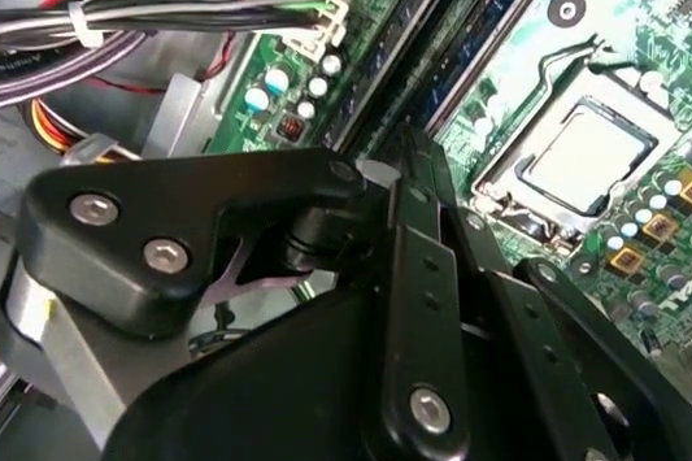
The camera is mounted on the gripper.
Relative to the camera, the processor socket sits at a depth of 17.9cm.
Side to side, the width of the processor socket is about 6.7cm.
